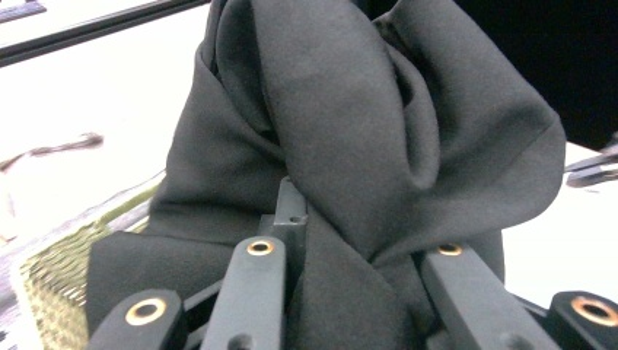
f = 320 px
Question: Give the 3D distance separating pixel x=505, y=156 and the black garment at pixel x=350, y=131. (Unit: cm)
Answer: 4.2 cm

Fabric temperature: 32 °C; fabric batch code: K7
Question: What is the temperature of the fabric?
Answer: 32 °C

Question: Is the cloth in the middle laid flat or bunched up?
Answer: Bunched up

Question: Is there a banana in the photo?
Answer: No, there is no banana in view.

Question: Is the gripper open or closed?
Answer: Partly open, around the fabric

